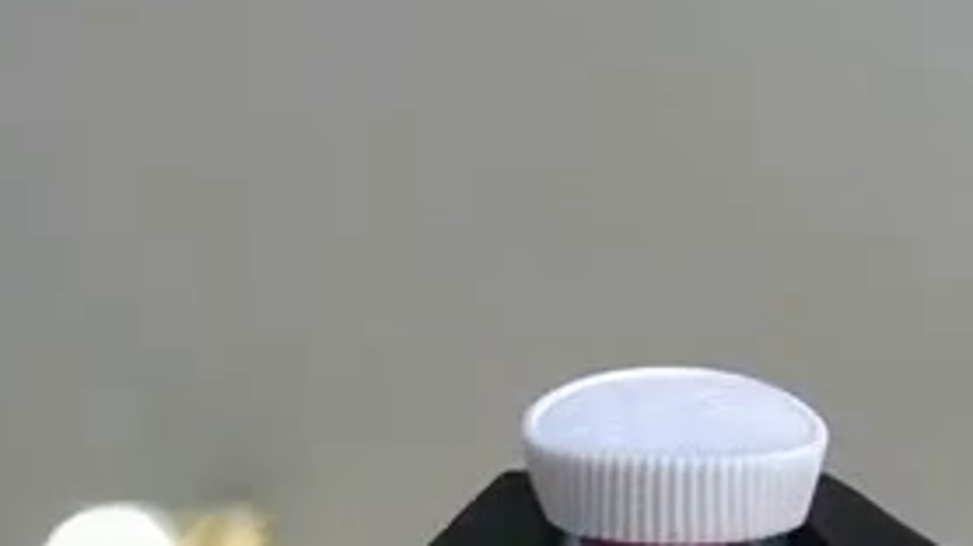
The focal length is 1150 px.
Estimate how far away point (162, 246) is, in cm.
28.7
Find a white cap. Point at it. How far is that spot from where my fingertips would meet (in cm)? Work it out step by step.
Where the fingertips would meet: at (686, 535), depth ≈ 10.9 cm
White cap: at (677, 453), depth ≈ 8.9 cm
Ahead = object depth − fingertip depth = 8.9 − 10.9 = -2.0 cm
Right of the fingertips ≈ -0.3 cm
Down from the fingertips ≈ -1.0 cm
Straight-line distance = √(ahead² + right² + down²) = √((-2.0)² + (-0.3)² + (-1.0)²) = 2.3 cm
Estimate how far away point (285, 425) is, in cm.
27.8
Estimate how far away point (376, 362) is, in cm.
27.7
